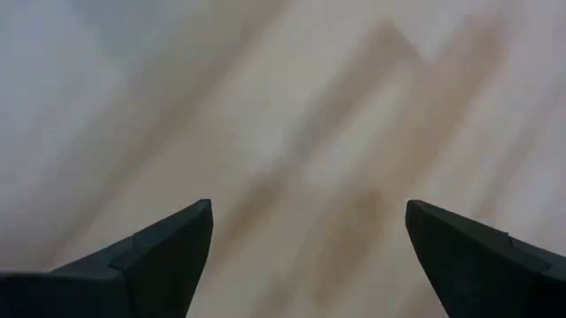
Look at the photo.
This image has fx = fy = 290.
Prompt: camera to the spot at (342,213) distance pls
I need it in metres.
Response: Roughly 0.173 metres.

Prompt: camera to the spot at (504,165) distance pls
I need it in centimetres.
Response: Roughly 19.7 centimetres from the viewpoint.

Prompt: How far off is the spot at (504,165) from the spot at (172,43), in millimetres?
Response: They're about 228 millimetres apart.

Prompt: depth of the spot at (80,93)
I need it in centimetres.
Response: Around 14.6 centimetres.

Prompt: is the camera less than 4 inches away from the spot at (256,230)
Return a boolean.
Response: false

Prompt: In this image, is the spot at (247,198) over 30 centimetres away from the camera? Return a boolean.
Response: false

